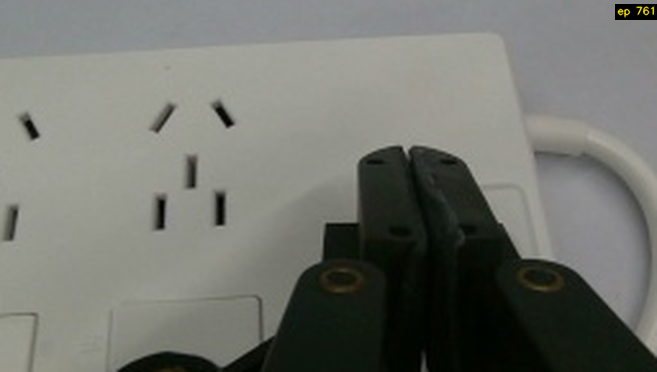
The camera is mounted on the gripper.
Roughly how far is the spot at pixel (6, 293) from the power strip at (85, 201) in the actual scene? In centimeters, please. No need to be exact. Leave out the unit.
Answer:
2
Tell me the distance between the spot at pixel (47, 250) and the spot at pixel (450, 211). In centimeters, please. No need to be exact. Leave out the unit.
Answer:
8
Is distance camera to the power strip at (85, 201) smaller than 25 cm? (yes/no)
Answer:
Yes
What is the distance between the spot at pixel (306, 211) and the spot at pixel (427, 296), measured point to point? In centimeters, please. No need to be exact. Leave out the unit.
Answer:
4
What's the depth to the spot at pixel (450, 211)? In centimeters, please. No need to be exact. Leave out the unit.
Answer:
8
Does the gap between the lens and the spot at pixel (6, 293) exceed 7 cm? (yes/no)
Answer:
Yes
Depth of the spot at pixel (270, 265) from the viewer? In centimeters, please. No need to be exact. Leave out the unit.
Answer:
11
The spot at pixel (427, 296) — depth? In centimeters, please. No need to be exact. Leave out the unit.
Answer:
8
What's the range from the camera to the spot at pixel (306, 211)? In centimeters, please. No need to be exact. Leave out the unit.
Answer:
12
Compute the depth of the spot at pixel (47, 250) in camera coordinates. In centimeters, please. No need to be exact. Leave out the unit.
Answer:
12
